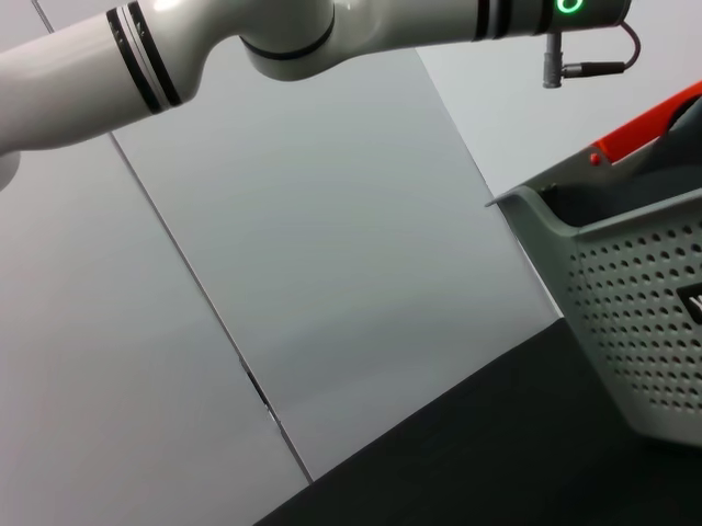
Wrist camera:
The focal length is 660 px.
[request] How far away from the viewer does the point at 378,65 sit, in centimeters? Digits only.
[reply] 87.9
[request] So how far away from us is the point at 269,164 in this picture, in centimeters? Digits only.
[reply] 78.8
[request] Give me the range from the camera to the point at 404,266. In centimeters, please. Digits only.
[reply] 83.7
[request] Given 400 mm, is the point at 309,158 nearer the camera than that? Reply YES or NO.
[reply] NO
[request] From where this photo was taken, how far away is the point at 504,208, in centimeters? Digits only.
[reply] 46.0
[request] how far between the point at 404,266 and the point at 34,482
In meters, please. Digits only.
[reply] 0.465
